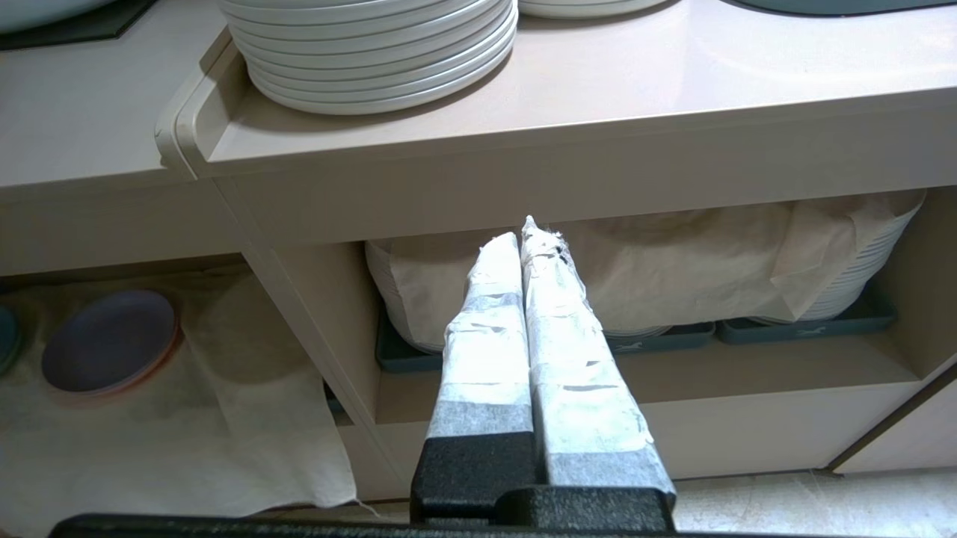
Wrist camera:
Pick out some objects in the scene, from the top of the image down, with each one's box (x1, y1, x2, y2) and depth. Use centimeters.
white plate: [231, 0, 499, 55]; 32.6 cm
white plate: [225, 0, 474, 40]; 31.9 cm
white plate: [247, 10, 518, 92]; 38.7 cm
white plate: [249, 31, 514, 103]; 36.7 cm
white plate: [257, 47, 511, 115]; 36.9 cm
beige cloth: [366, 191, 923, 350]; 63.3 cm
beige cloth: [0, 270, 355, 538]; 71.5 cm
dark gray tray: [716, 285, 897, 344]; 78.0 cm
purple plate: [41, 290, 176, 394]; 79.4 cm
dark gray tray: [375, 309, 716, 373]; 77.1 cm

